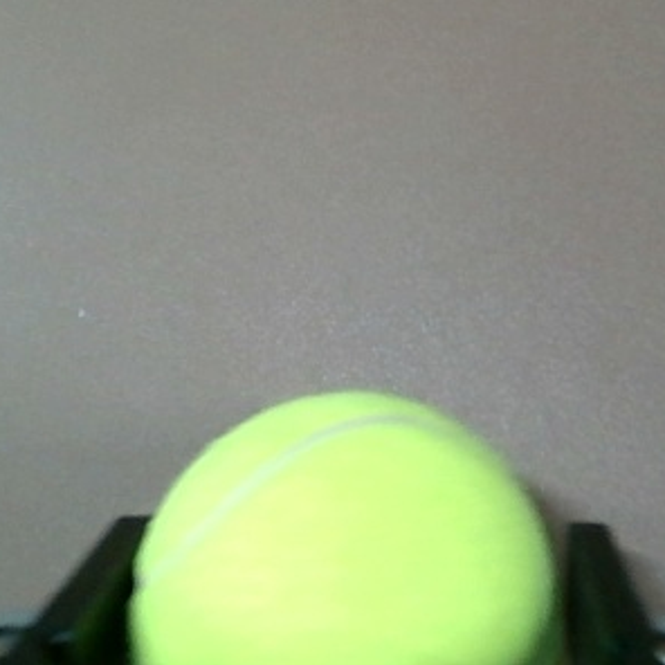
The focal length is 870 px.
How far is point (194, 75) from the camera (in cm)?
22.4
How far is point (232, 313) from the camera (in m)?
0.195
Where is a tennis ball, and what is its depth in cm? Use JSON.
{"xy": [342, 605], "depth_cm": 11.4}
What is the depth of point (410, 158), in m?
0.199
